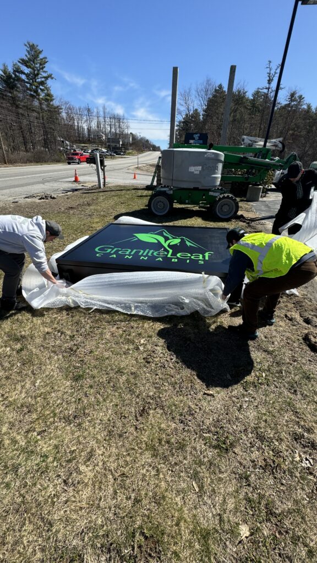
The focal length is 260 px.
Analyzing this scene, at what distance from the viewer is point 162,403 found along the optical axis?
7.57 ft

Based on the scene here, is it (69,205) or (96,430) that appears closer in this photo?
(96,430)

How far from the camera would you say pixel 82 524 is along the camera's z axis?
1.54 m

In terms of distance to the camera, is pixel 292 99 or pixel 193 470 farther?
pixel 292 99

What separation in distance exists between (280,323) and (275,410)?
1444mm

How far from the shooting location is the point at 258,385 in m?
2.51

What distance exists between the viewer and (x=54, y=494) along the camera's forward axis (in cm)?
167

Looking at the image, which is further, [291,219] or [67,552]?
[291,219]

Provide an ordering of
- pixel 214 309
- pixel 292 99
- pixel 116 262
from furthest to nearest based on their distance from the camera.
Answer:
pixel 292 99 > pixel 116 262 > pixel 214 309

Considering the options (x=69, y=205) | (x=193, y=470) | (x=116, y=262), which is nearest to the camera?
(x=193, y=470)

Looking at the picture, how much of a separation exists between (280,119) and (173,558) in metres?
46.3

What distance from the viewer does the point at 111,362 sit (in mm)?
2742

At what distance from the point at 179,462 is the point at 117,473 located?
448mm

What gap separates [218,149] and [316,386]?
32.9ft

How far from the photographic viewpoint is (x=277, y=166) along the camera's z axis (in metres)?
9.59

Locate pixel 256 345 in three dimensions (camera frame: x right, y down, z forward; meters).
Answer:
(1.16, 0.76, 3.02)

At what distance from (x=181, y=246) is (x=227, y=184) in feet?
29.3

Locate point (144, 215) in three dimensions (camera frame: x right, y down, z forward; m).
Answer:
(-0.47, -2.22, 8.62)

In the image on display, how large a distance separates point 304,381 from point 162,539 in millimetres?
1860

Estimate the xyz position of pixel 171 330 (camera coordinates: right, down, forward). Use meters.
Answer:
(0.16, 0.61, 3.22)

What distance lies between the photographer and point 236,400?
235cm

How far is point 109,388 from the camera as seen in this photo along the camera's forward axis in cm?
244

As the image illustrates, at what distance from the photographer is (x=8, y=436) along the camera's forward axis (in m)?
2.03
